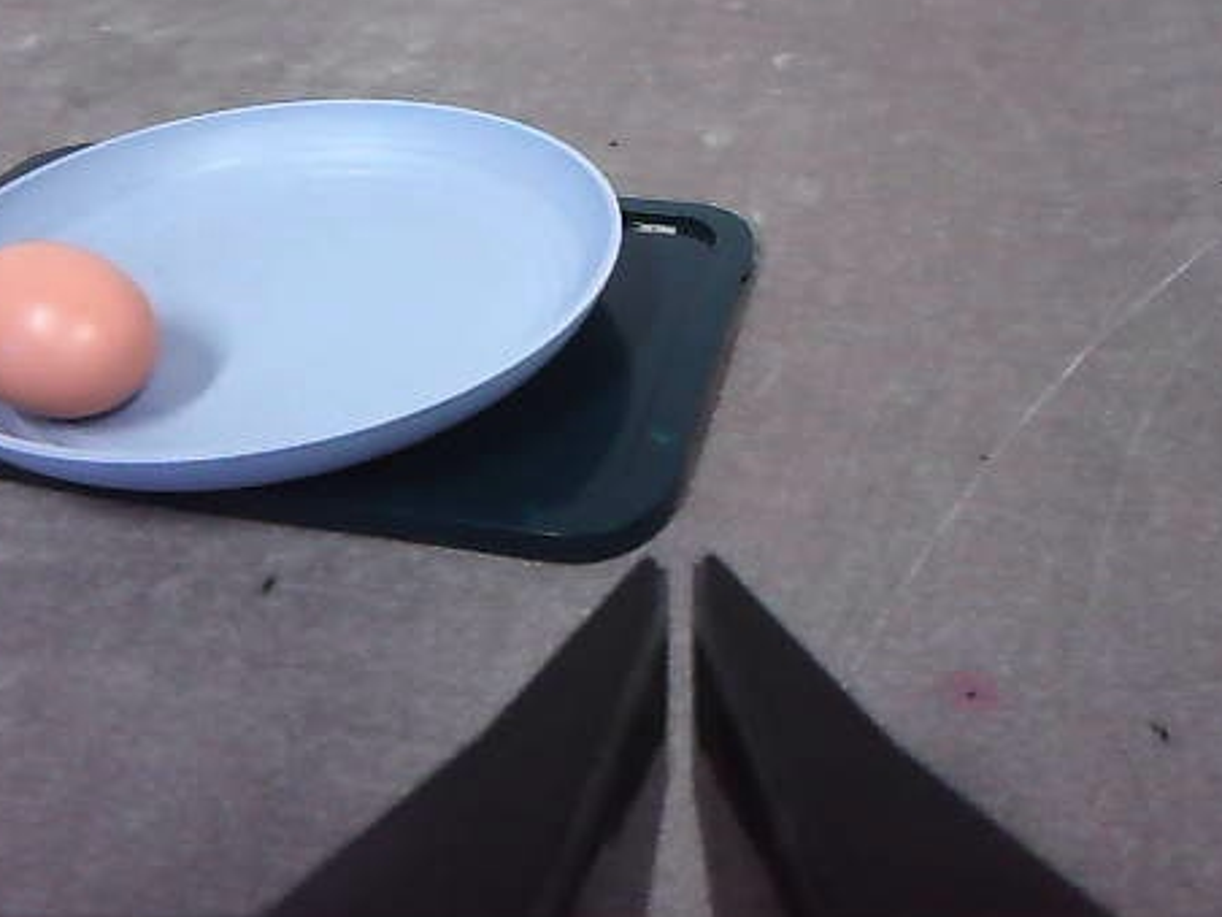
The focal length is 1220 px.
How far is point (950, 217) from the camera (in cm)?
42.4
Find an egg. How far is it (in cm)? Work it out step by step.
Pixel: (52, 328)
Edges: (3, 404), (100, 258)
Apparent span = √((100 - 3)² + (404 - 258)²) = 175 px
True span ≈ 4.3 cm
Depth = focal length · true span / apparent span = 1220 · 4.3 / 175 = 30.0 cm
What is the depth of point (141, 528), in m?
0.300
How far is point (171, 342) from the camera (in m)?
0.349
